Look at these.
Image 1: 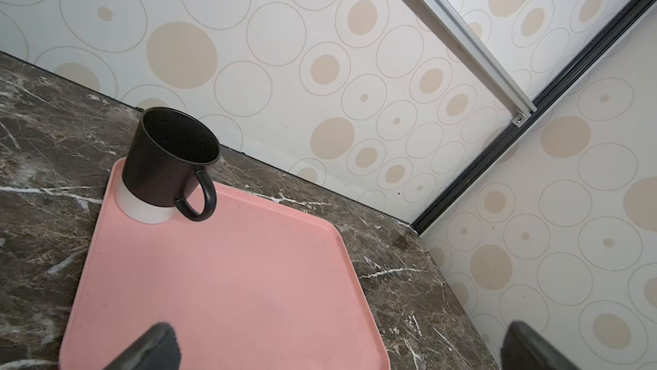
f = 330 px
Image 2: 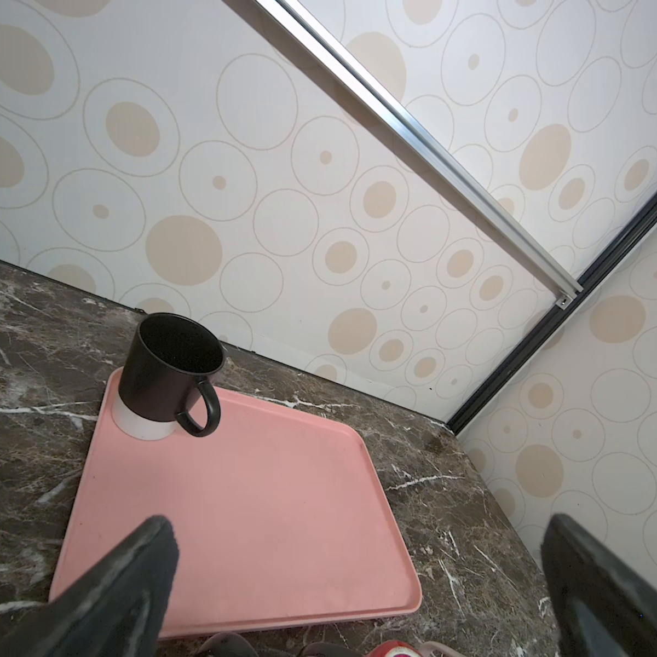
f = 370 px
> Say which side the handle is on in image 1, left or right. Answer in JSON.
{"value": "left"}
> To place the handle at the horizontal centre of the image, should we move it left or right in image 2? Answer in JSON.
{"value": "right"}
